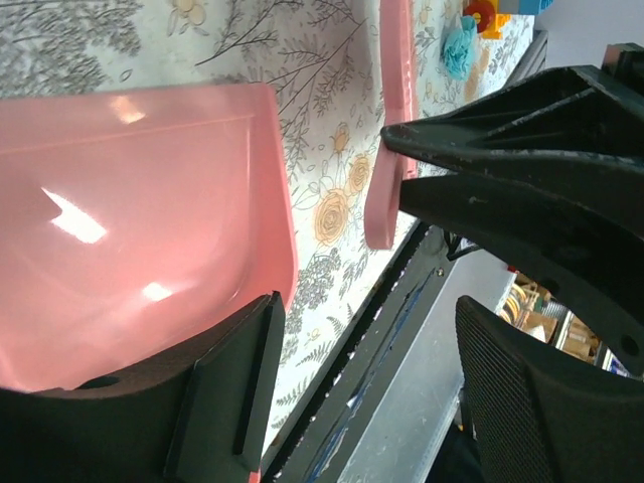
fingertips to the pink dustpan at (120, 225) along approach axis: 0.04 m.
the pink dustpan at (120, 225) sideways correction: Left: 0.10 m.
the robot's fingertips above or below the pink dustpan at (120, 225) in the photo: Below.
